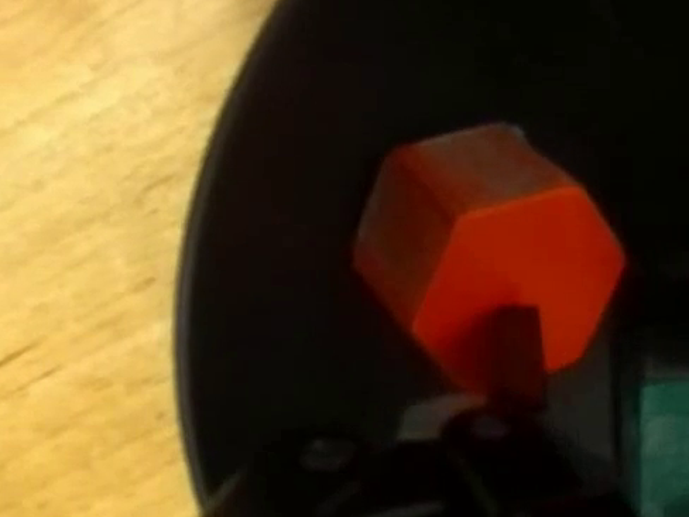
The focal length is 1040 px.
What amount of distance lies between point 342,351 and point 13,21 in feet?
0.27

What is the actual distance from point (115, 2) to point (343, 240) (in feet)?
0.20

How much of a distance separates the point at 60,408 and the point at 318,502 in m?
0.12

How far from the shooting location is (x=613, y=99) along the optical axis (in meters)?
0.18

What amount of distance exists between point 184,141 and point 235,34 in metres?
0.02

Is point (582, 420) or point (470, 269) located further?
point (582, 420)

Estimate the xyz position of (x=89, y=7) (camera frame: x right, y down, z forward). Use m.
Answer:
(-0.044, -0.045, 0.197)

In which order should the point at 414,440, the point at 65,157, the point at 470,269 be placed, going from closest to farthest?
the point at 414,440 → the point at 470,269 → the point at 65,157

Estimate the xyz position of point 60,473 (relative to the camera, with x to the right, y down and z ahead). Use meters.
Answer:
(-0.057, 0.044, 0.225)

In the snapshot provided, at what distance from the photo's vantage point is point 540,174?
16.3 centimetres

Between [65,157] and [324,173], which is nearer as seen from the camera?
[324,173]

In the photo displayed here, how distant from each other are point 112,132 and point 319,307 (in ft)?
0.18

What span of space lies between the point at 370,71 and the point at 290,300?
0.132ft

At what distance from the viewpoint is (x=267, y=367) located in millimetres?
176

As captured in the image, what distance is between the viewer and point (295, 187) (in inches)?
6.81

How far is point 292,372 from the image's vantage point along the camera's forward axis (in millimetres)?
180

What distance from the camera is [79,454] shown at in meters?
0.22

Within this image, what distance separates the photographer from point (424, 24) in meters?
0.17

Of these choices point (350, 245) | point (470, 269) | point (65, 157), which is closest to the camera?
point (470, 269)

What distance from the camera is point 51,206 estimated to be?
20.9cm

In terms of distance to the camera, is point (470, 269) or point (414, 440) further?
point (470, 269)

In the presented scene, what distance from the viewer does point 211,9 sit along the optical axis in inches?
7.63

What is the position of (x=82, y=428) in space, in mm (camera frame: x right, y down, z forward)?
(-52, 35, 221)
